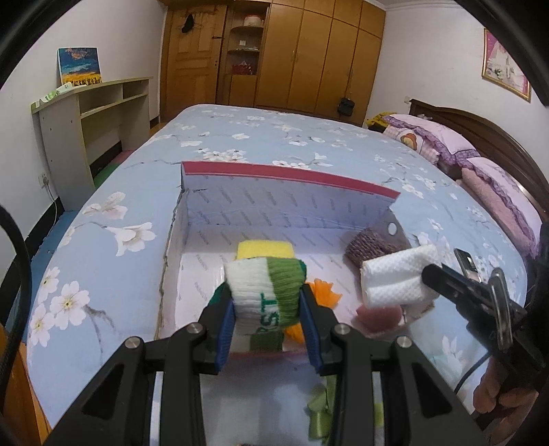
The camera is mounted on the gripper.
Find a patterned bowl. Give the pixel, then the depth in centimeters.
not found

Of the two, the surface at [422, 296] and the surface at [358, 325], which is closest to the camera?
the surface at [422, 296]

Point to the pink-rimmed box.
[288, 173]

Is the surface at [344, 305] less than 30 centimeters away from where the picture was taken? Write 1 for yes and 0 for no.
1

